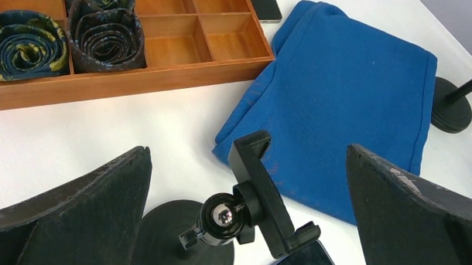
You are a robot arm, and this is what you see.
Input: With respect to the gripper, is the blue cloth @ <340, 94> located on the left or on the right? Tell me briefly.
Output: I'd say right.
Input: Measured only along the gripper's pointing direction, how far away from the fingertips is the phone stand @ <189, 262>? (Unit: cm) Tell me briefly.
Output: Close to 1.6 centimeters.
Input: how far left or right do the fingers have to go to be in line with the phone stand @ <189, 262>
(Unit: cm) Tell me briefly.
Output: It comes to 6.1 centimeters to the left.
